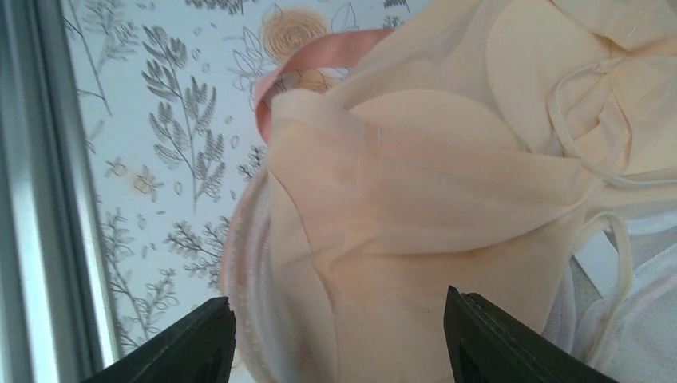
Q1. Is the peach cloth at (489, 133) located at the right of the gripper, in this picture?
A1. yes

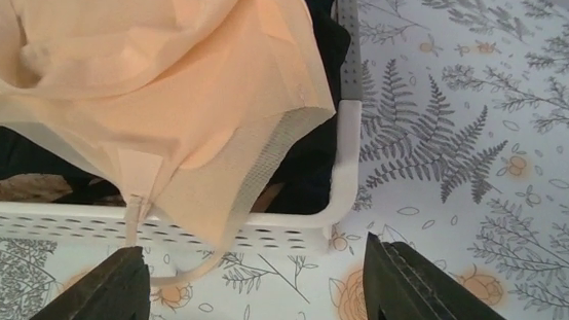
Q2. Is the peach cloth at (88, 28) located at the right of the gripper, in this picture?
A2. no

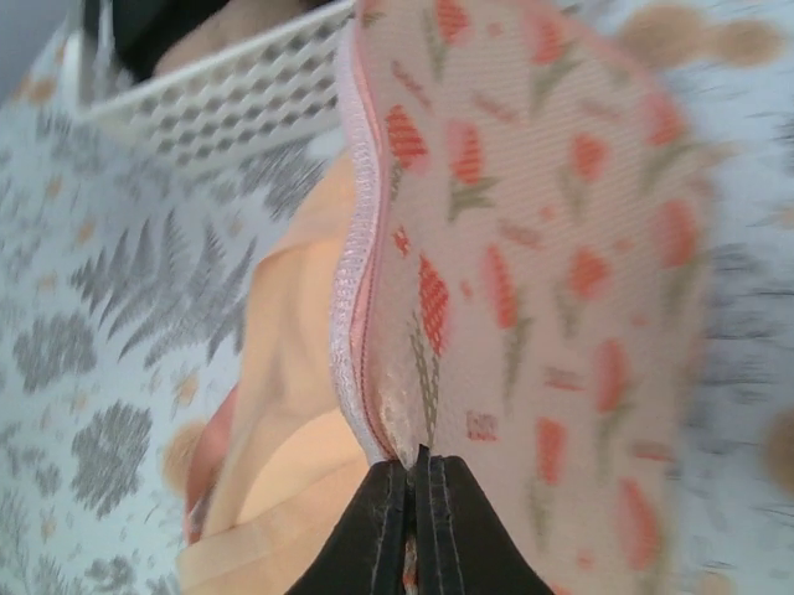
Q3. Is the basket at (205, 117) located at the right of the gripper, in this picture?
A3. no

